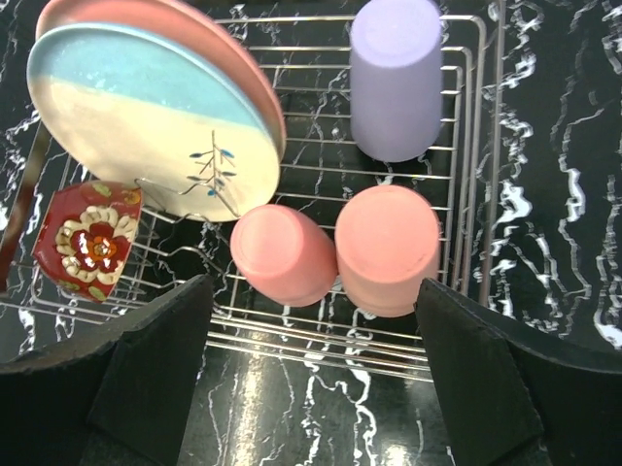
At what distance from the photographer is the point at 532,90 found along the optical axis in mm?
384

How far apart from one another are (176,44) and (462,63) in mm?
304

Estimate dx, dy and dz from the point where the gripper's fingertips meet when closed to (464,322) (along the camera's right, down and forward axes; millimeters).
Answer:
(42, 4, -48)

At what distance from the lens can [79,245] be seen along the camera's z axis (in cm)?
30.2

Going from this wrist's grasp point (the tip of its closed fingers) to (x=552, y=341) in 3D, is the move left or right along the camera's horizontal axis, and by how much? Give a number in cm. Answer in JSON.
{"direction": "right", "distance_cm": 5.5}

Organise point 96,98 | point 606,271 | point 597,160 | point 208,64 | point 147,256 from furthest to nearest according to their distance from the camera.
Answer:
point 147,256
point 597,160
point 606,271
point 96,98
point 208,64

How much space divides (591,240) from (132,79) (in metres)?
0.407

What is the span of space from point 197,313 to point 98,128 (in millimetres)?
266

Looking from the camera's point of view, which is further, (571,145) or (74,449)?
(571,145)

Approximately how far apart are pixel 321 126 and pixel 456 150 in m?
0.146

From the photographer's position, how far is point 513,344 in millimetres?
81

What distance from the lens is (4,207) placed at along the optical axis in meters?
0.484

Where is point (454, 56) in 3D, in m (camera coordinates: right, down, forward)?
(0.151, -0.196, 0.410)

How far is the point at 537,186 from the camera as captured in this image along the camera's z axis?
1.189 ft

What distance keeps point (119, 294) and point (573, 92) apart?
0.524 metres

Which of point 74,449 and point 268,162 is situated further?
point 268,162

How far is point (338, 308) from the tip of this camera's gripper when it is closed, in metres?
0.231

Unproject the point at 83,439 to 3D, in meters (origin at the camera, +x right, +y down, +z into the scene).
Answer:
(-0.043, 0.038, 0.070)

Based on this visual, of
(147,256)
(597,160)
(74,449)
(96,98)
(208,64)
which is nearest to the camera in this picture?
(74,449)

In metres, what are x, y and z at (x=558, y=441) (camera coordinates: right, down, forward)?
(0.041, 0.035, 0.064)

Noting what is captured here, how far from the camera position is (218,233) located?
1.364ft

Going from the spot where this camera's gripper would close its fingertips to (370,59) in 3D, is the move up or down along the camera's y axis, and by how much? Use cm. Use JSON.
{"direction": "up", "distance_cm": 13.8}

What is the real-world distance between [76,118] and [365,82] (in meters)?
0.242

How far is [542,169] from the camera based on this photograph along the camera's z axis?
365 millimetres

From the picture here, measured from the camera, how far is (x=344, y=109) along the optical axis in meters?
0.420

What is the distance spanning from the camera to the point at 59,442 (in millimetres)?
65

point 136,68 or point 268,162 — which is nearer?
point 136,68
